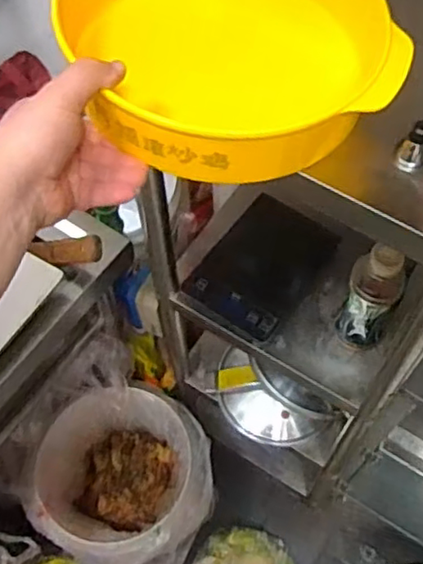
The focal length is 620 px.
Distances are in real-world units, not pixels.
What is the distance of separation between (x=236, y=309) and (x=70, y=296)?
9.78 inches

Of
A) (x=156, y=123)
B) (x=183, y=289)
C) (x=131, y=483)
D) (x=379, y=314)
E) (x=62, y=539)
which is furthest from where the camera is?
(x=131, y=483)

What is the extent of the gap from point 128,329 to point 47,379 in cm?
25.7

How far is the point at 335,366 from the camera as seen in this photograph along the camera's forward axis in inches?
35.58

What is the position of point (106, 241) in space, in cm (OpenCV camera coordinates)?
(-16.6, -6.6, 100.8)

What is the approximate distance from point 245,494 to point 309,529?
0.182 m

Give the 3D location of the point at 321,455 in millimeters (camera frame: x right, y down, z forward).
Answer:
(216, 339, 1200)

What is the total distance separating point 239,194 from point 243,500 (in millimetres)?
857

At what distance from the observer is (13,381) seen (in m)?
0.911

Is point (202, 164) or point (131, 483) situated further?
point (131, 483)

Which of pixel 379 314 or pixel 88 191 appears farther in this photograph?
pixel 379 314

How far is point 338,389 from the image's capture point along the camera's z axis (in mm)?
887

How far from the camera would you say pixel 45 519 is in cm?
122.0

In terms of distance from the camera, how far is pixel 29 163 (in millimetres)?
433

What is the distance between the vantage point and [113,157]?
1.690ft

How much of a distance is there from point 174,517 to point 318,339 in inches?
20.19

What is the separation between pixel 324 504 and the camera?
154.9 centimetres

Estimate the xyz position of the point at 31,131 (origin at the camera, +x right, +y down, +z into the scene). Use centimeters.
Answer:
(-12.3, -10.4, 43.8)

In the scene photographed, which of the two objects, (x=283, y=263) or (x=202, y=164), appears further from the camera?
(x=283, y=263)

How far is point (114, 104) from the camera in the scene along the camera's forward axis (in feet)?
1.577

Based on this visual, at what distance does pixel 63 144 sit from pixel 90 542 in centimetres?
97.5

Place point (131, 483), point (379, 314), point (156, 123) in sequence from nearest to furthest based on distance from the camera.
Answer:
point (156, 123)
point (379, 314)
point (131, 483)

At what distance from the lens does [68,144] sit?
0.454 m
